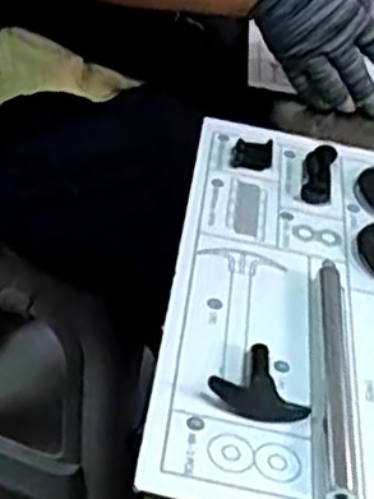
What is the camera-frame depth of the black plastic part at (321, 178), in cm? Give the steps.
Edges: (322, 144), (312, 205)
Actual span across the line of sight ≈ 4.8 cm
Span in the image = √((322 − 312)² + (205 − 144)²) = 62 px
Focal length ≈ 870 px
Depth = focal length × actual span / span in the image = 870 × 4.8 / 62 = 67.4 cm
